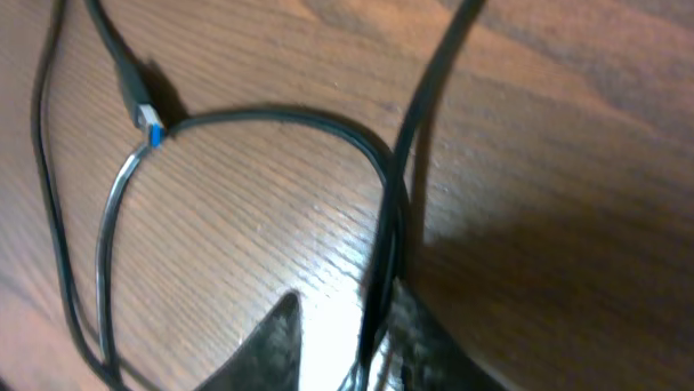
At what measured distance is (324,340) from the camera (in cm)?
11.6

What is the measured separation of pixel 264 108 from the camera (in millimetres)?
129

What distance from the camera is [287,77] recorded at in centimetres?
12.5

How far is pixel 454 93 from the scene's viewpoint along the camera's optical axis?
100 mm

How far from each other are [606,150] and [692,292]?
0.034 m

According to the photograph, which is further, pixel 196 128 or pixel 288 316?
pixel 196 128

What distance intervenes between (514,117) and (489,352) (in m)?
0.060

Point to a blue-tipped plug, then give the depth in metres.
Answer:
(146, 120), 0.141 metres

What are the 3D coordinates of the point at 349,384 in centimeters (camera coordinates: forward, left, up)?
(11.2, -0.1, -5.7)

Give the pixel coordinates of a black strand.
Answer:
[376, 276]

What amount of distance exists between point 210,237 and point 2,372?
18.8 centimetres

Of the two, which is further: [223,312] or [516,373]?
[223,312]

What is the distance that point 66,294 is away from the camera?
0.180 m

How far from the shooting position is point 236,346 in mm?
132

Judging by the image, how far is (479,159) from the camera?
0.097m

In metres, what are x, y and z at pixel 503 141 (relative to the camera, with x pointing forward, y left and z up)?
(0.095, -0.040, 0.014)

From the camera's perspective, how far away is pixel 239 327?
0.132 m

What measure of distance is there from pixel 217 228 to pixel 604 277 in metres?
0.120

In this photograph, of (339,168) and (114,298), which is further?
(114,298)
